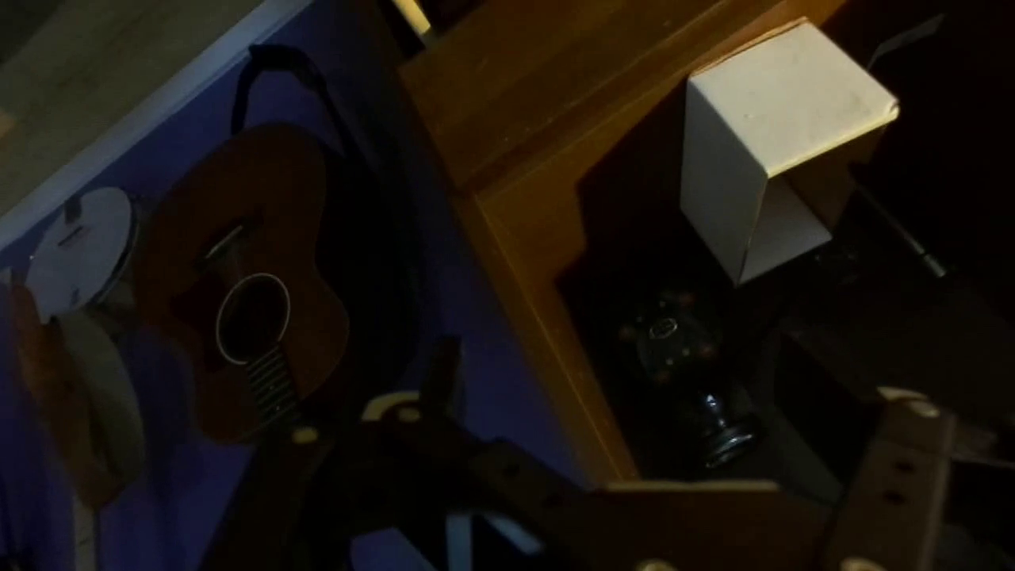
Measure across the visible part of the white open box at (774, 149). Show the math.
Physical size ≈ 15.6 cm
Edges: (680, 200), (887, 90)
Size in pixels = √((887 − 680)² + (200 − 90)²) = 234 px
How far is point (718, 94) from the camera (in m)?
0.342
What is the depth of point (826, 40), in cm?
34.2
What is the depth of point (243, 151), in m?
0.844
